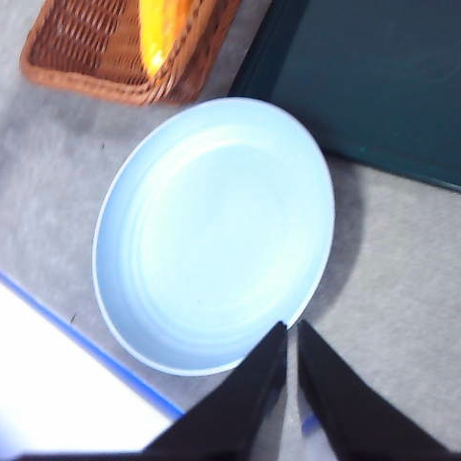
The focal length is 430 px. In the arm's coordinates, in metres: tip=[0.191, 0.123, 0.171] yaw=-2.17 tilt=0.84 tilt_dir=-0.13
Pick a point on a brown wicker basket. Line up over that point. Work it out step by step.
Brown wicker basket: at (83, 42)
Going straight down, the gripper lands at: (406, 364)
Offset right in the image ≈ -0.274 m
Offset up in the image ≈ 0.300 m
Image right, in the arm's axes = (cos(yaw), sin(yaw)) = (cos(-2.17), sin(-2.17)) = (-0.564, -0.826)
Image up, in the arm's axes = (-sin(yaw), cos(yaw)) = (0.826, -0.564)
Move = offset right · image right + offset up · image up = -0.274 · (-0.564, -0.826) + 0.300 · (0.826, -0.564) = (0.402, 0.057) m
Goal = tip + move = (0.191, 0.123) + (0.402, 0.057) = (0.593, 0.180) m
Distance to move = √(0.402² + 0.057²) = 0.406 m
Lined up to begin with (within 0.02 m)? 0.406 ≥ 0.02, so no
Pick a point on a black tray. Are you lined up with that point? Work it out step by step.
Black tray: at (460, 95)
Going straight down, the gripper lands at: (406, 364)
Offset right in the image ≈ 0.049 m
Offset up in the image ≈ 0.162 m
Image right, in the arm's axes = (cos(yaw), sin(yaw)) = (cos(-2.17), sin(-2.17)) = (-0.564, -0.826)
Image up, in the arm's axes = (-sin(yaw), cos(yaw)) = (0.826, -0.564)
Move = offset right · image right + offset up · image up = 0.049 · (-0.564, -0.826) + 0.162 · (0.826, -0.564) = (0.106, -0.132) m
Goal = tip + move = (0.191, 0.123) + (0.106, -0.132) = (0.297, -0.009) m
Distance to move = √(0.106² + (-0.132)²) = 0.169 m
Lined up (within 0.02 m)? 0.169 ≥ 0.02, so no
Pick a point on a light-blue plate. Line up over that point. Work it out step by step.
Light-blue plate: at (215, 230)
Going straight down, the gripper lands at: (406, 364)
Offset right in the image ≈ -0.135 m
Offset up in the image ≈ 0.099 m
Image right, in the arm's axes = (cos(yaw), sin(yaw)) = (cos(-2.17), sin(-2.17)) = (-0.564, -0.826)
Image up, in the arm's axes = (-sin(yaw), cos(yaw)) = (0.826, -0.564)
Move = offset right · image right + offset up · image up = -0.135 · (-0.564, -0.826) + 0.099 · (0.826, -0.564) = (0.158, 0.056) m
Goal = tip + move = (0.191, 0.123) + (0.158, 0.056) = (0.349, 0.179) m
Distance to move = √(0.158² + 0.056²) = 0.168 m
Lined up to begin with (within 0.02 m)? 0.168 ≥ 0.02, so no
